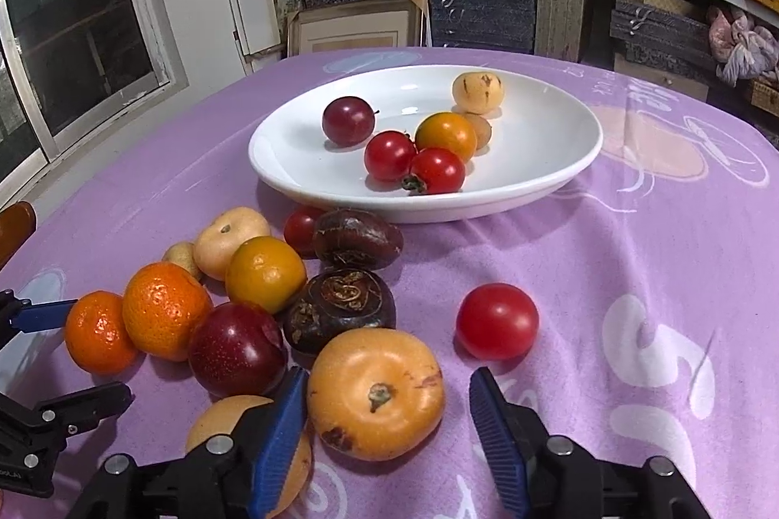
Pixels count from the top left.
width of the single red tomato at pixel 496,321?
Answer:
About 0.032 m.
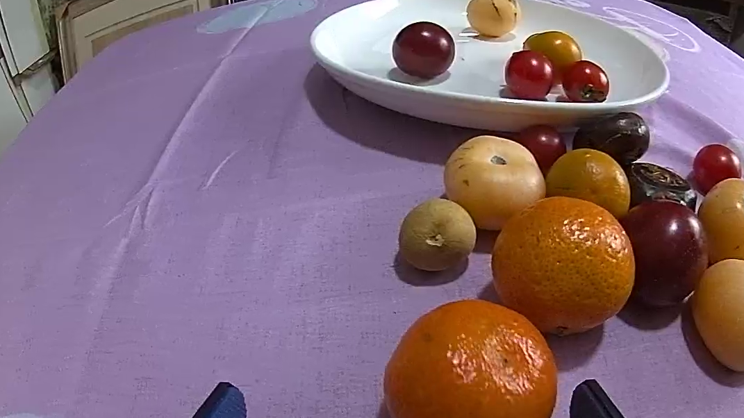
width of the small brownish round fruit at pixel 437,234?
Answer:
About 0.029 m.
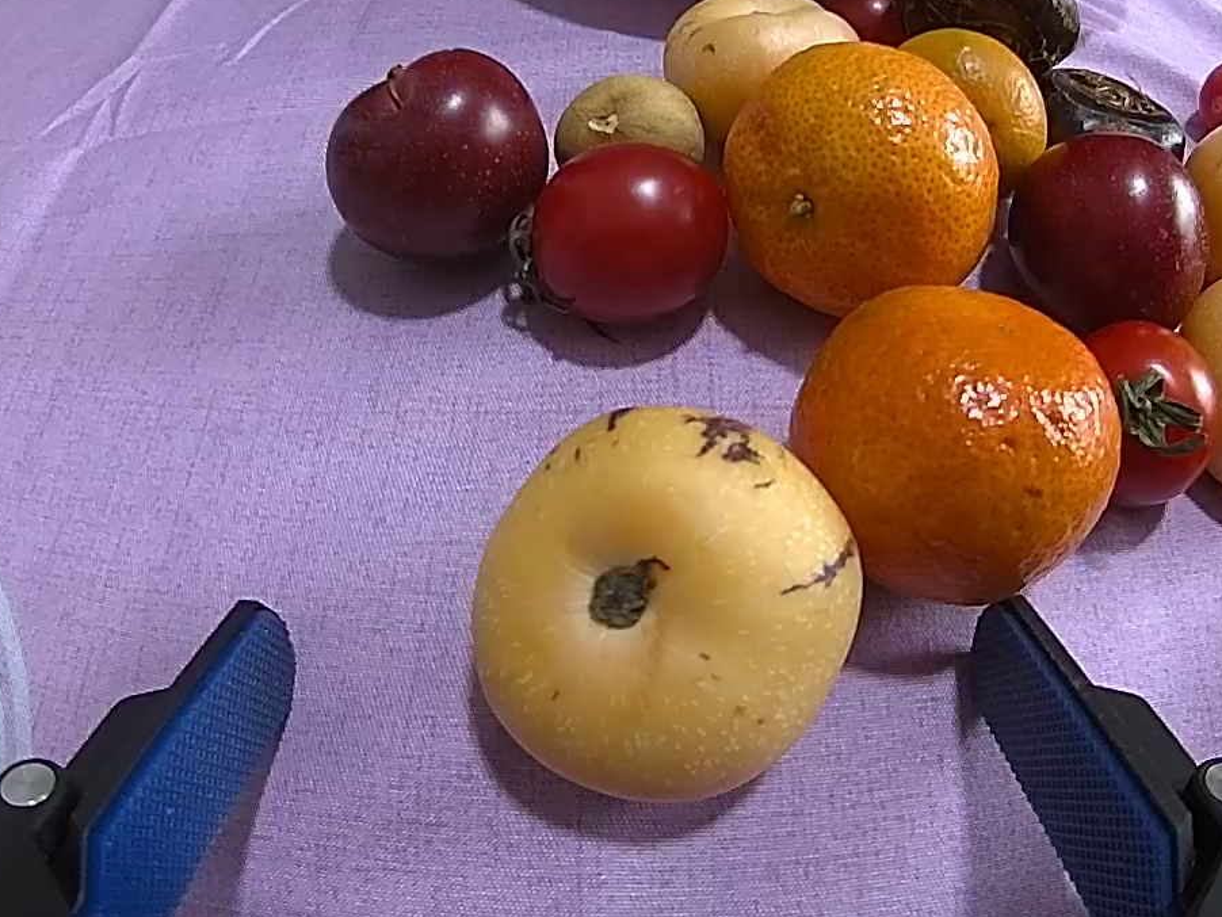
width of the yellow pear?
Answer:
About 0.042 m.
